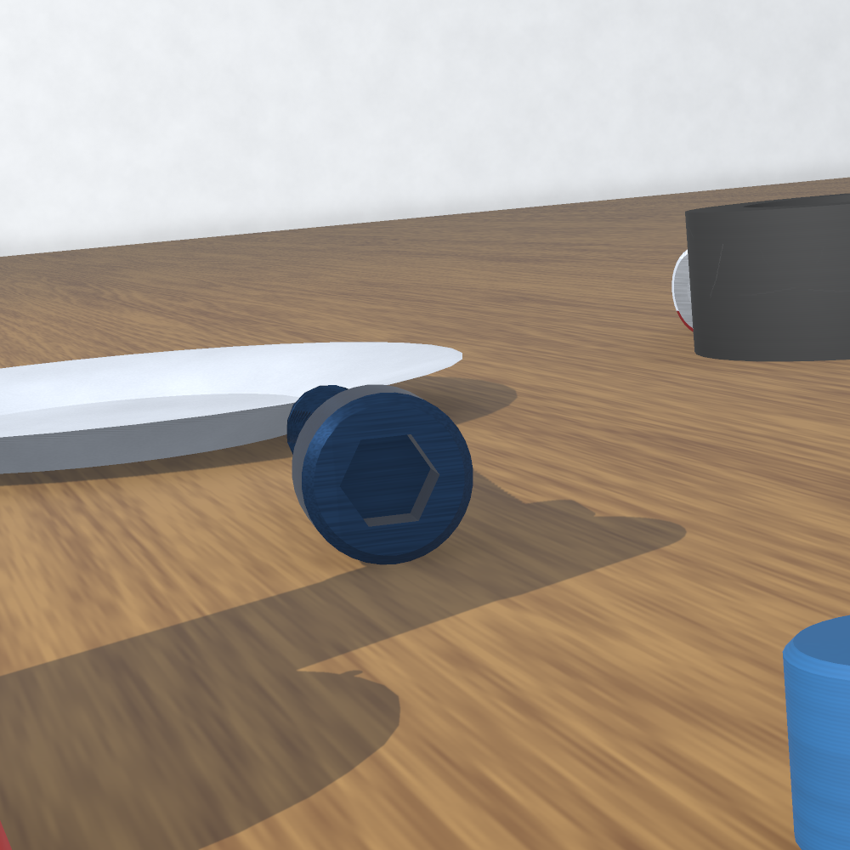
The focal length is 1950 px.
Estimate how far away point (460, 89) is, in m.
3.010
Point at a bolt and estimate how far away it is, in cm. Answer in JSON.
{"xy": [378, 471], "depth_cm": 35.3}
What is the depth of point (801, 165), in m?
3.192
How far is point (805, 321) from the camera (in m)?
0.610
